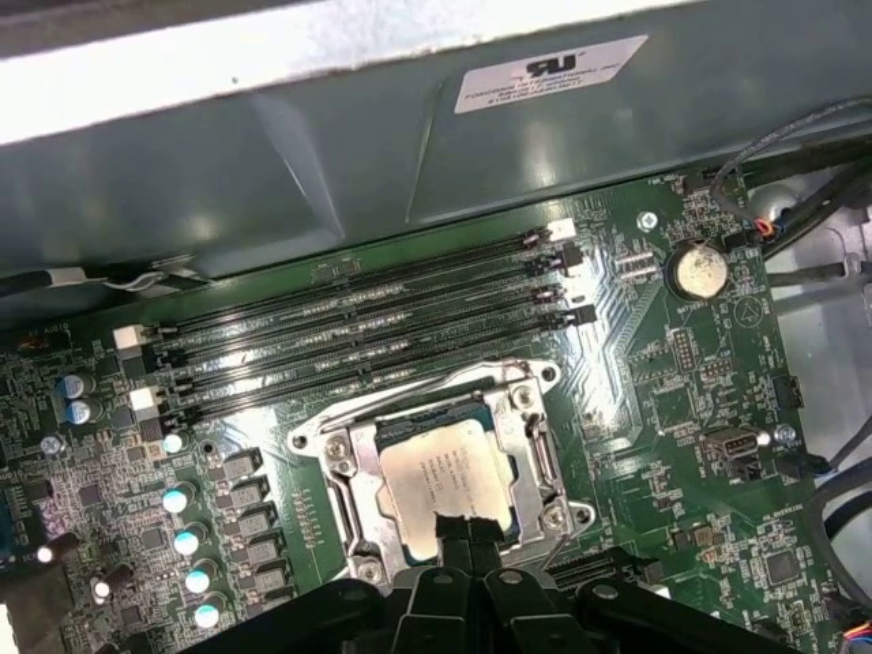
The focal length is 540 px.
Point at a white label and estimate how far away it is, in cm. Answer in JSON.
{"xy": [497, 85], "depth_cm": 9.0}
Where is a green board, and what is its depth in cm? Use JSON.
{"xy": [668, 368], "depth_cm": 21.2}
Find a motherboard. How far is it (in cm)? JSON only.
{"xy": [597, 323], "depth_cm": 20.9}
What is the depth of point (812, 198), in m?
0.225
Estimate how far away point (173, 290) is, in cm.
19.2
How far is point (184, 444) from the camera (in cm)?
19.3
